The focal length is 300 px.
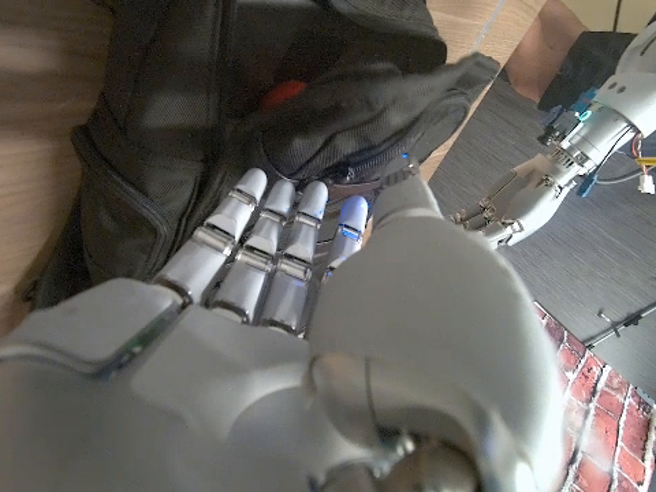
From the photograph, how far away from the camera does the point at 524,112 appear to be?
176.7cm

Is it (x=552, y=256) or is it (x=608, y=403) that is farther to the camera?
(x=552, y=256)

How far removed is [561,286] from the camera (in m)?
1.811

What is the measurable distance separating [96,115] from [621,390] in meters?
1.341

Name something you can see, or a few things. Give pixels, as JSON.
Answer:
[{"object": "red ball", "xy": [287, 93]}]

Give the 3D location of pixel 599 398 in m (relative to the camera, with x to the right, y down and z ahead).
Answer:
(0.756, 0.398, 0.908)

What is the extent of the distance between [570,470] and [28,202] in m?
1.094

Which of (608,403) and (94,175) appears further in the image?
(608,403)

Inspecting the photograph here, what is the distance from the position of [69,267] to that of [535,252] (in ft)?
7.011

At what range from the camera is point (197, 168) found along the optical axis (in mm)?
233

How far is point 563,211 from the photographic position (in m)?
1.732

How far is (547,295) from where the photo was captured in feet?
6.138

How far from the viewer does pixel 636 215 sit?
1.549 meters

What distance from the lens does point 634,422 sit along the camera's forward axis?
878 millimetres

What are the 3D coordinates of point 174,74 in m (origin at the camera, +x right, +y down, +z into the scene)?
(-0.097, -0.099, 0.186)

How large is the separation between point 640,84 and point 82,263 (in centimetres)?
69.4

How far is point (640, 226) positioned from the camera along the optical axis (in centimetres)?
154.7

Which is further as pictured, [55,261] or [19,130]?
[55,261]
